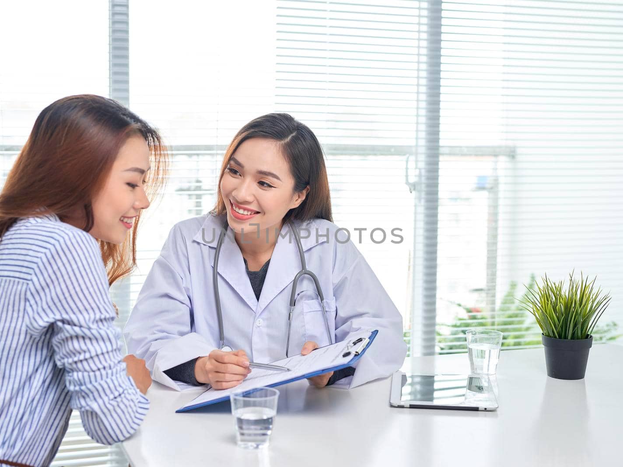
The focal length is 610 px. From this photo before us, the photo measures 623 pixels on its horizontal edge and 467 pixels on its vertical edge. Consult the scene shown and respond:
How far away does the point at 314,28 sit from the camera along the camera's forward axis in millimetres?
2635

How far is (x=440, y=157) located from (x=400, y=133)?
221 mm

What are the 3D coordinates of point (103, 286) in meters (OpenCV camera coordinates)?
(-0.35, 0.09, 1.01)

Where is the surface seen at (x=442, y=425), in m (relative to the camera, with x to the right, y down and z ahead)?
(0.25, 0.37, 1.18)

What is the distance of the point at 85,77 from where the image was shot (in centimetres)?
239

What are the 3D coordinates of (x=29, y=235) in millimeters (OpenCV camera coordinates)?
(-462, 2, 999)

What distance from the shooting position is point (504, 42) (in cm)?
286

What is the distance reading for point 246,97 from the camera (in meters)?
2.56

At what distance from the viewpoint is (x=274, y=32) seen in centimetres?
258

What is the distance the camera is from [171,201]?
2.54m

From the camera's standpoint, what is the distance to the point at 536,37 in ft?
9.54

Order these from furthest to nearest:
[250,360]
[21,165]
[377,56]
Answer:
[377,56], [250,360], [21,165]

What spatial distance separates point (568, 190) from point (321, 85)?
1.34m

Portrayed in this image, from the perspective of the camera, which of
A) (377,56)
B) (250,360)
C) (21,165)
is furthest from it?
(377,56)

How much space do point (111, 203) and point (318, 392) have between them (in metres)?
0.61

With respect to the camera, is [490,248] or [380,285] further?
[490,248]

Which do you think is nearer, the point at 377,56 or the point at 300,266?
the point at 300,266

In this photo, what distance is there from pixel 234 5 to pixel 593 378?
1919 millimetres

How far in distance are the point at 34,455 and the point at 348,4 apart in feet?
7.34

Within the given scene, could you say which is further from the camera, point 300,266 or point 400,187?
point 400,187

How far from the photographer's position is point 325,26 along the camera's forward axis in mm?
2640

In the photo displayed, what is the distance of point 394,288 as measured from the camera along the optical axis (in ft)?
9.24

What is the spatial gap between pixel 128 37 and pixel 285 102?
2.23 ft
